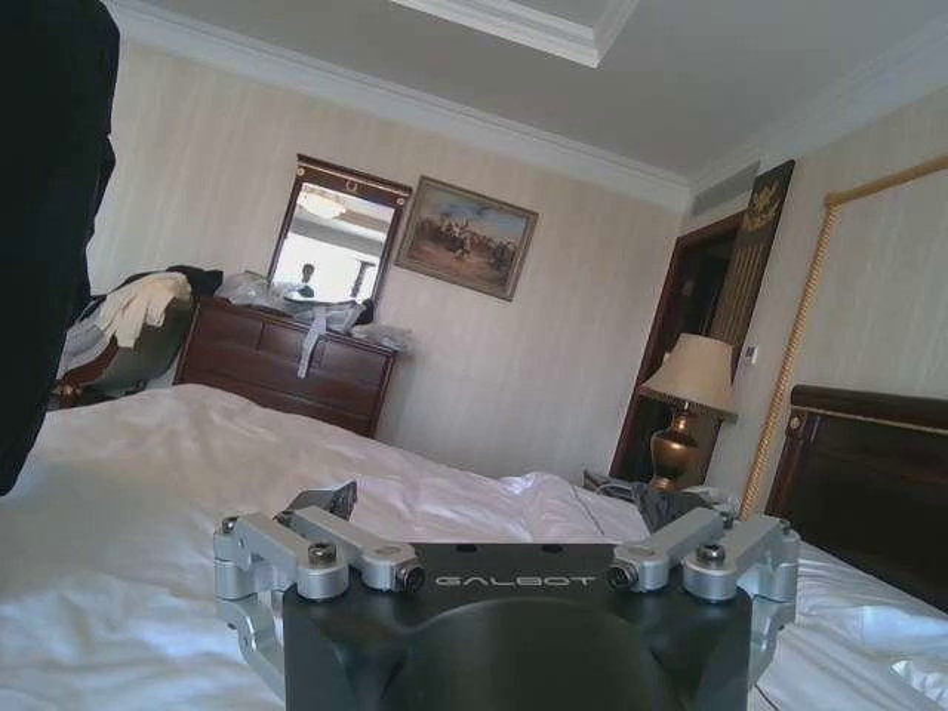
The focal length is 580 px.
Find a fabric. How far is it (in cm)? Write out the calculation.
Location: (137, 304)
Opposite edges: (104, 332), (181, 275)
Span in pixels = √((181 - 104)² + (332 - 275)²) = 96 px
Real span ≈ 46.8 cm
Depth = focal length × real span / span in pixels = 580 × 46.8 / 96 = 282.8 cm
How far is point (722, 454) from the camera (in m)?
2.648
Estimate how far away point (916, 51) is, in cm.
210.3
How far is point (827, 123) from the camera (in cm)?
255.9
